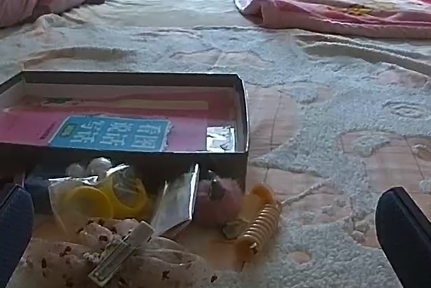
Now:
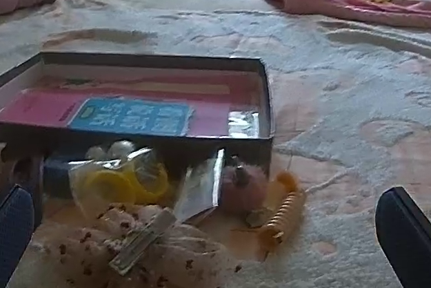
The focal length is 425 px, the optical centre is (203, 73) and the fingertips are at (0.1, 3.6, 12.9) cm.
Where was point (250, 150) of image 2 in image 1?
[226, 164]
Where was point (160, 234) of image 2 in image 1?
[137, 246]
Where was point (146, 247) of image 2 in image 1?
[124, 259]
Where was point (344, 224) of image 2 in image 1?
[319, 234]
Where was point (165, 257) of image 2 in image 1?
[142, 268]
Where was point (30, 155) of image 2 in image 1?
[12, 172]
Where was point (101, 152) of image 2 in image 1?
[80, 169]
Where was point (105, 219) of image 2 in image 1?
[84, 233]
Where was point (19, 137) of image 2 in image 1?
[1, 156]
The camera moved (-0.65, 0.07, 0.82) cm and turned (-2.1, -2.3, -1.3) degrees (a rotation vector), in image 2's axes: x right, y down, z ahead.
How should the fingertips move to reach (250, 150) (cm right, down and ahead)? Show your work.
Match in image 1: (226, 164)
Lens distortion: small
Corrected for the turn = (226, 164) rotated by (2.1, 2.3, 1.3) degrees = (241, 149)
Disparity in x = 241 - 250 = -9 px, too small to triangulate
Depth by eye ~ 32.7 cm
Right of the camera = (x - centre x) * depth / focal length = (250 - 203) * 32.7 / 425 = 3.6 cm
Down from the camera = (y - centre y) * depth / focal length = (150 - 73) * 32.7 / 425 = 5.9 cm
Offset = (right, down, depth) - fingertips = (3.6, 5.9, 32.7) - (0.1, 3.6, 12.9) = (3.5, 2.3, 19.8) cm
Would the fingertips close on that exact spot? no
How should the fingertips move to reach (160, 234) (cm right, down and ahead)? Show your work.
Match in image 1: (137, 246)
Lens distortion: too large to triangulate
Depth by eye ~ 21.7 cm
Right of the camera ~ -2.3 cm
Down from the camera ~ 8.7 cm
Offset = (right, down, depth) - fingertips = (-2.3, 8.7, 21.7) - (0.1, 3.6, 12.9) = (-2.4, 5.1, 8.8) cm
Would the fingertips close on that exact spot? no
